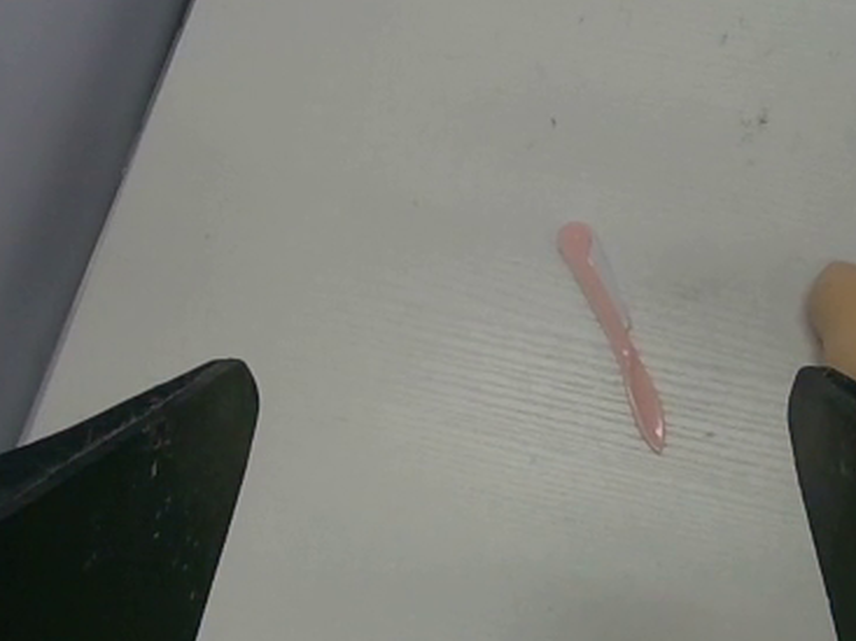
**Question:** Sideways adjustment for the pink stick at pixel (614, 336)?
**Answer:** For the pink stick at pixel (614, 336): 3.0 cm right.

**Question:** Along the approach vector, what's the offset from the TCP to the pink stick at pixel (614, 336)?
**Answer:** I'd say 14.7 cm.

